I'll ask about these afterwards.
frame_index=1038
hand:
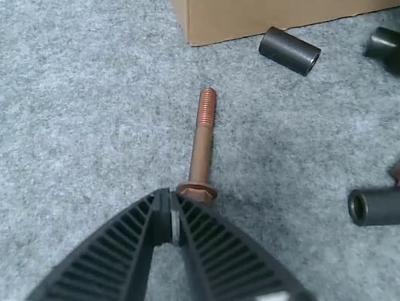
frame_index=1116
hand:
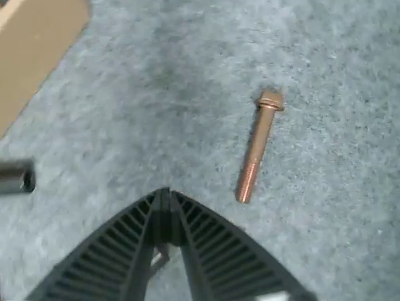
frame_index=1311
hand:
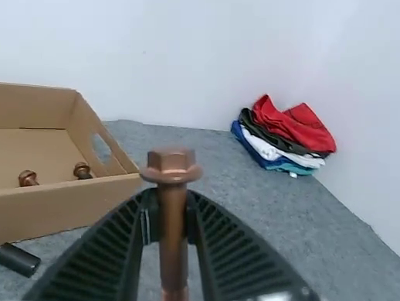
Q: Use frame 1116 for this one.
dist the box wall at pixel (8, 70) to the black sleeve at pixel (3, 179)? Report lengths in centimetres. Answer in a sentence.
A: The box wall at pixel (8, 70) and the black sleeve at pixel (3, 179) sit about 7.2 cm from each other.
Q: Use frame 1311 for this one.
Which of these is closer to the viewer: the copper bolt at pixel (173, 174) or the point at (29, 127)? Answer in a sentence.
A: Of the copper bolt at pixel (173, 174) and the point at (29, 127), the shallower in depth is the copper bolt at pixel (173, 174).
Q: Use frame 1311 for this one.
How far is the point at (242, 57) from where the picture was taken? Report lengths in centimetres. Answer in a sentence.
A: The point at (242, 57) appears at a camera distance of 68.2 cm.
